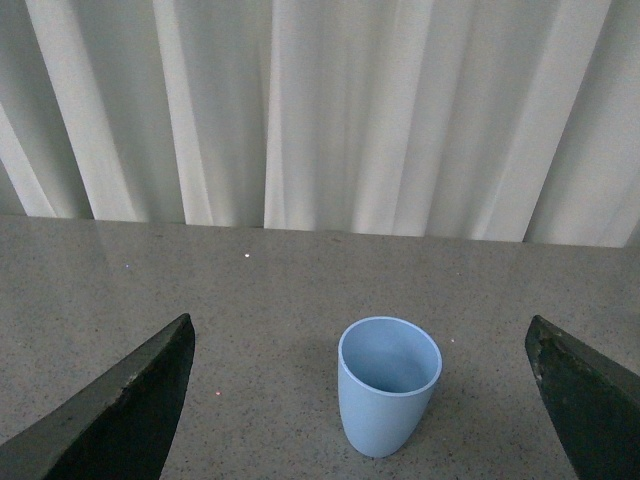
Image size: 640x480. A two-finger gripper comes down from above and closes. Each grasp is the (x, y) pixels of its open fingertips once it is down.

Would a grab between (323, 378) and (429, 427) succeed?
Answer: Yes

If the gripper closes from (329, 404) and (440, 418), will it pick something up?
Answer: Yes

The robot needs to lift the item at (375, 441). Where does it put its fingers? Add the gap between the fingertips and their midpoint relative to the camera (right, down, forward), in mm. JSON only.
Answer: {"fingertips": [[331, 364], [441, 390]], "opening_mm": 90, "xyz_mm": [53, 106, 324]}

